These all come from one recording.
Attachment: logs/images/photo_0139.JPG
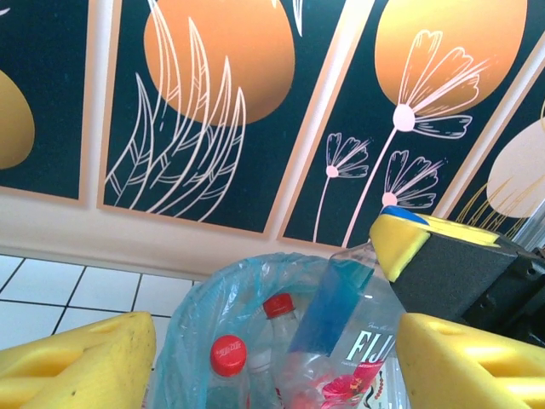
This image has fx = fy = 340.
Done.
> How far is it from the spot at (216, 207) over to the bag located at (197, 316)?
40.0 centimetres
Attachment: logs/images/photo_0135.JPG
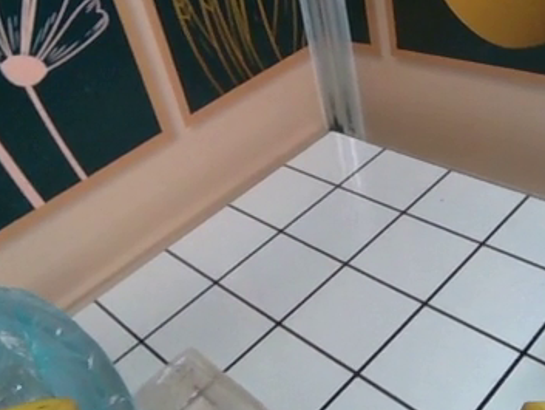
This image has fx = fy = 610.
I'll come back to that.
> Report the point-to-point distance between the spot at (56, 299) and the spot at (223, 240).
20.0 centimetres
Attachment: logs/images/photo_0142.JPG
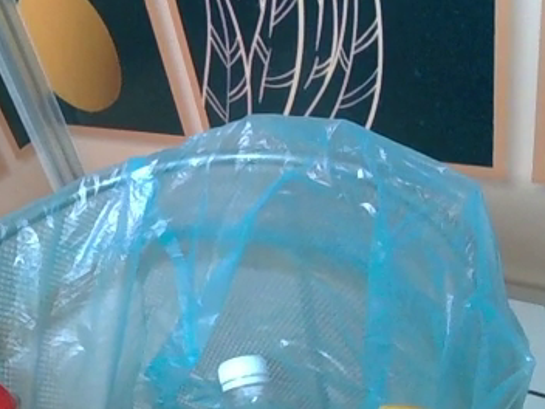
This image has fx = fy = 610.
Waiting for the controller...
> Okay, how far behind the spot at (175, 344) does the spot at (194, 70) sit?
30.9 centimetres
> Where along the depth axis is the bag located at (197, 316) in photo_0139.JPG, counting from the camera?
26.1 centimetres
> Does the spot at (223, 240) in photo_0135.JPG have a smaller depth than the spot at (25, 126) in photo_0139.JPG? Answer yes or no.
no
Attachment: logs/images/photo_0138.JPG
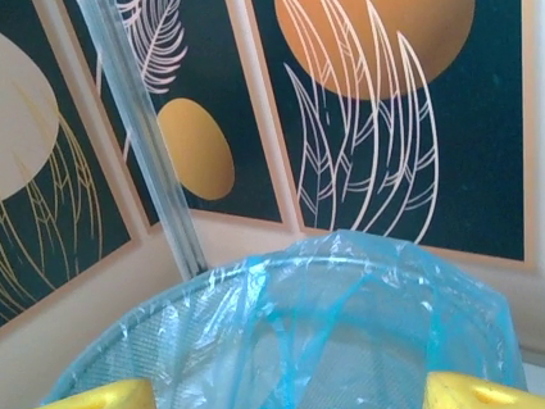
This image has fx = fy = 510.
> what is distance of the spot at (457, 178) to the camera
57.2 centimetres
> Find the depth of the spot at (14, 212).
71.8 centimetres
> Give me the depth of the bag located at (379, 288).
33.4 centimetres
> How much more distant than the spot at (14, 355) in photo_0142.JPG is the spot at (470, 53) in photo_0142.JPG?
20.9 centimetres
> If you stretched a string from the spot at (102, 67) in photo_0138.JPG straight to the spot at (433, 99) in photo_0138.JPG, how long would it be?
51.8 centimetres
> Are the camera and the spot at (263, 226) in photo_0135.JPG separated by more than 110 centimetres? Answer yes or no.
no
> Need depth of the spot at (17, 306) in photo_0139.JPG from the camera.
51.3 centimetres
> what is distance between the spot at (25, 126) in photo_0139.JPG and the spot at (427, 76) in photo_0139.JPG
66.7 centimetres
